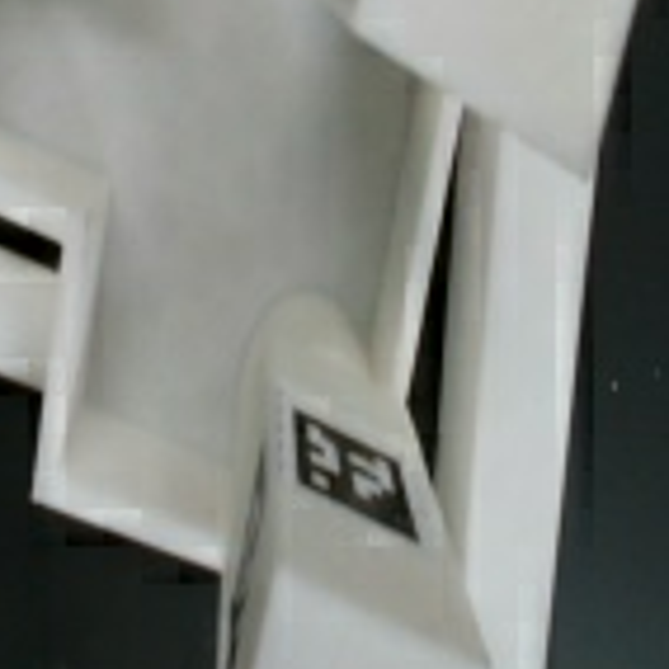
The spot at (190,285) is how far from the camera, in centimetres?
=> It's roughly 17.2 centimetres from the lens.
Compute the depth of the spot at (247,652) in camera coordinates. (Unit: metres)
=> Estimated at 0.100 metres.
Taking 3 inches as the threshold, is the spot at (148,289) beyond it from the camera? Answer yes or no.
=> yes
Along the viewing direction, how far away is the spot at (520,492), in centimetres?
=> Approximately 15.9 centimetres.
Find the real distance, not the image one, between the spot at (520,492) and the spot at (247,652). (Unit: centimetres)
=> That's roughly 7.8 centimetres.
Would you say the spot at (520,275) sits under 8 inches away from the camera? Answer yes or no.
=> yes
